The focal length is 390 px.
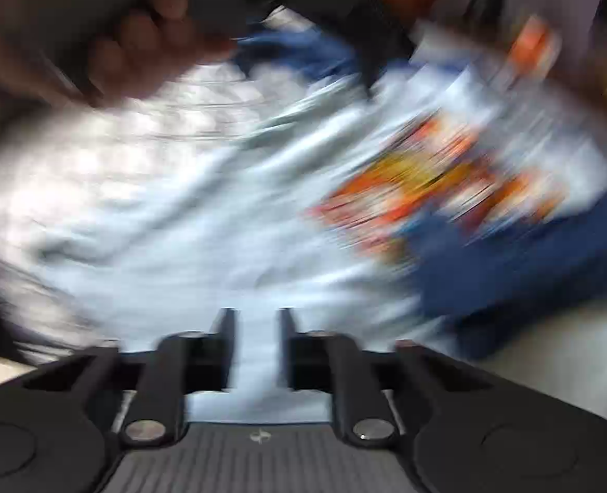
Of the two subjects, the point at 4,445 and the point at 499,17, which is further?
the point at 499,17

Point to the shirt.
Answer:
[169,207]

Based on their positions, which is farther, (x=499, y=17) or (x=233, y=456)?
(x=499, y=17)

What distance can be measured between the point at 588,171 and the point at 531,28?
95.5 centimetres

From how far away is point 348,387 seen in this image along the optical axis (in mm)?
72

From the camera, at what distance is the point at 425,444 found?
0.176 feet

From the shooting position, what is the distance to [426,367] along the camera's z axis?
81mm

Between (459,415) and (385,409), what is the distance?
0.014m

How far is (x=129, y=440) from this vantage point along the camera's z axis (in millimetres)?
52

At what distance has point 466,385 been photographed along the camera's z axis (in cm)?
7.3

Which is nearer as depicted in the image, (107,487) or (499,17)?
(107,487)

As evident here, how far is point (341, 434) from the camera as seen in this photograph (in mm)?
58

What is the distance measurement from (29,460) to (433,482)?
5.9 centimetres

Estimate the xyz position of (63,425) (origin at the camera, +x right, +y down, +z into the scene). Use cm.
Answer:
(-3.9, 3.1, 5.0)

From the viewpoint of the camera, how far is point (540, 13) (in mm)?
926

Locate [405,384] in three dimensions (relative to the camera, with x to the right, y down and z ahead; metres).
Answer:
(0.022, 0.029, 0.077)

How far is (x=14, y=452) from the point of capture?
0.040 m
